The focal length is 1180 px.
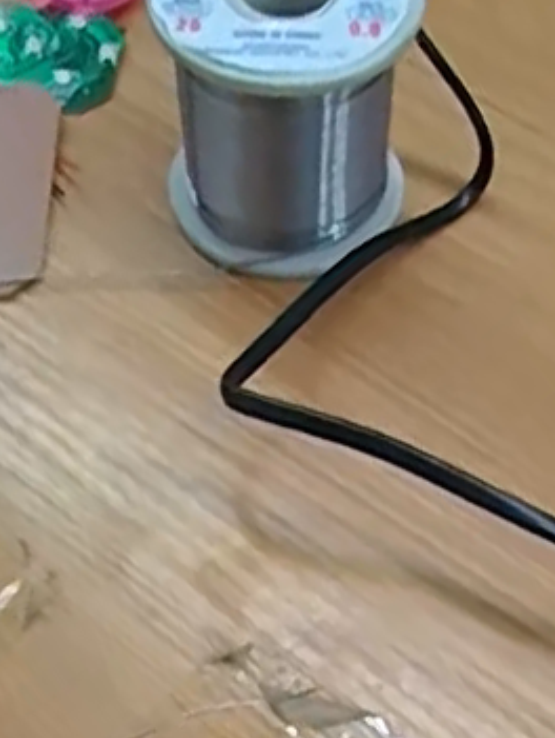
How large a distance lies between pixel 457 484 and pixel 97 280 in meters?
0.118

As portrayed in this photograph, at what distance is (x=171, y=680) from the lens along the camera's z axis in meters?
0.246

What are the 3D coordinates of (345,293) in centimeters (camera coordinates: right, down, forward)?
(1.7, -1.9, 30.7)

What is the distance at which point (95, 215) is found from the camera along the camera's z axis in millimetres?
328

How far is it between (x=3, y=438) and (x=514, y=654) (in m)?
0.131

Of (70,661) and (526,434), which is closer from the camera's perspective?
(70,661)

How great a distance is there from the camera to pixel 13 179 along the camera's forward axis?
330 millimetres

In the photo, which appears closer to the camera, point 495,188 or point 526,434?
point 526,434

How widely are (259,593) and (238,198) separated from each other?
108 mm

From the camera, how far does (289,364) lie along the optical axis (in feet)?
0.952

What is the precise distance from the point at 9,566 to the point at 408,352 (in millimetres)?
111

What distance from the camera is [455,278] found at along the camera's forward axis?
1.028 ft

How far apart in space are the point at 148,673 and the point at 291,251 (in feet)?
0.405

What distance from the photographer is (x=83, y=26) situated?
0.372 metres

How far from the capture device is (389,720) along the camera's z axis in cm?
24.2

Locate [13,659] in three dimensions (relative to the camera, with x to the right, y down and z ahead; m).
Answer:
(-0.057, 0.063, 0.252)

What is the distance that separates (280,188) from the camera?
30.7 cm

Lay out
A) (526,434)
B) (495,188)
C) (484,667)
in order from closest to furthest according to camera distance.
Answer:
1. (484,667)
2. (526,434)
3. (495,188)

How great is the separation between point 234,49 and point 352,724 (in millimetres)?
149

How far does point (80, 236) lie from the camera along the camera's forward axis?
32.2 centimetres

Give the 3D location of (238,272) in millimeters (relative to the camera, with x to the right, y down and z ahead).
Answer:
(-10, -25, 316)

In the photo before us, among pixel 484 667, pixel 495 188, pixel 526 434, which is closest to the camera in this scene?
pixel 484 667
